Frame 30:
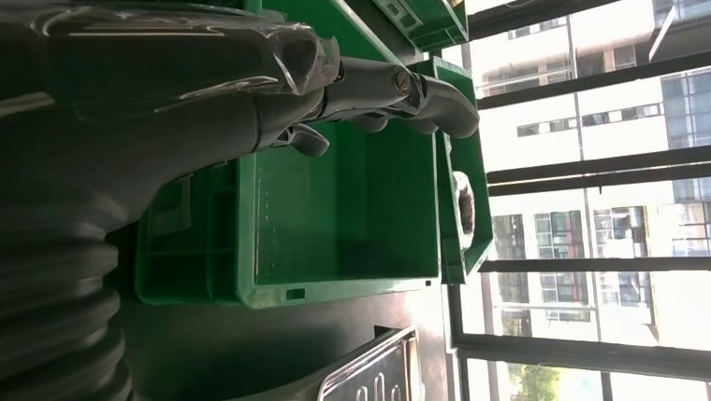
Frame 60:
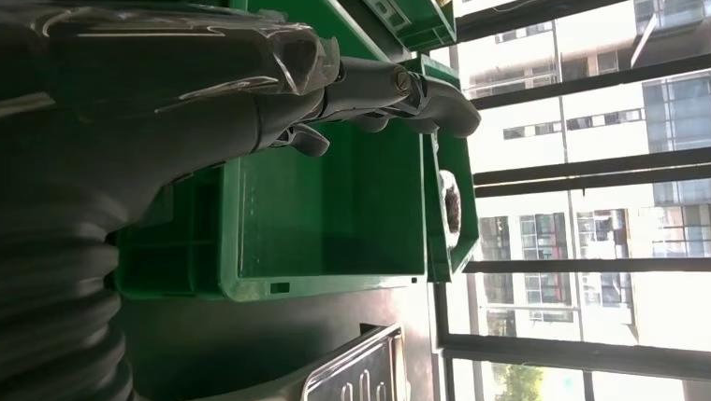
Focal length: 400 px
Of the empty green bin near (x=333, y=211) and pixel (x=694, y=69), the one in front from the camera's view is the empty green bin near (x=333, y=211).
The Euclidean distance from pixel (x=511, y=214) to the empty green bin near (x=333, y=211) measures 6.6 ft.
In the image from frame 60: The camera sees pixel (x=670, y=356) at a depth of 5.6 ft.
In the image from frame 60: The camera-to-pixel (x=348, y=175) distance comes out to 2.0 ft.
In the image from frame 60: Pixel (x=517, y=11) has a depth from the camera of 7.4 ft.
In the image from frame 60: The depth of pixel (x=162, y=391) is 1.0 ft.
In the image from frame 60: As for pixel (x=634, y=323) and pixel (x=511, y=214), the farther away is pixel (x=511, y=214).
